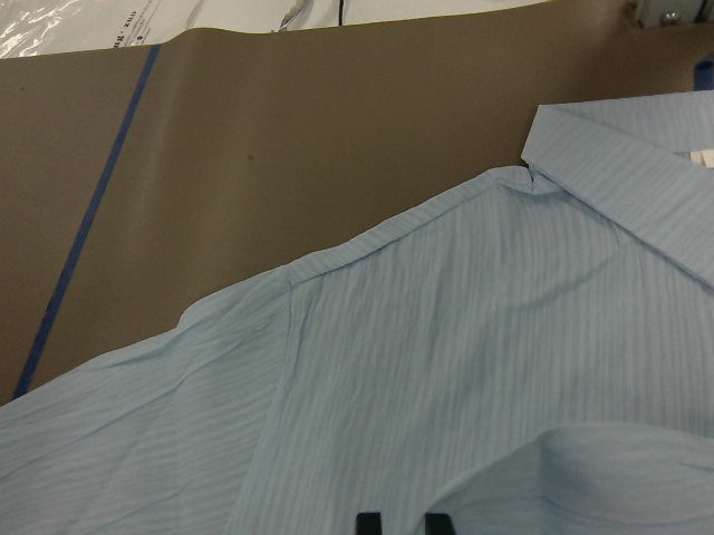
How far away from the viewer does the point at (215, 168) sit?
36.5 cm
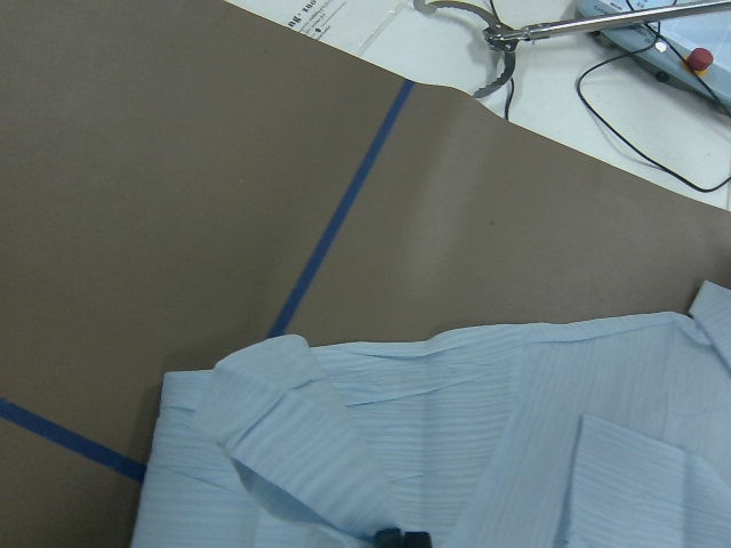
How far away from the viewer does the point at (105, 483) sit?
32.4 cm
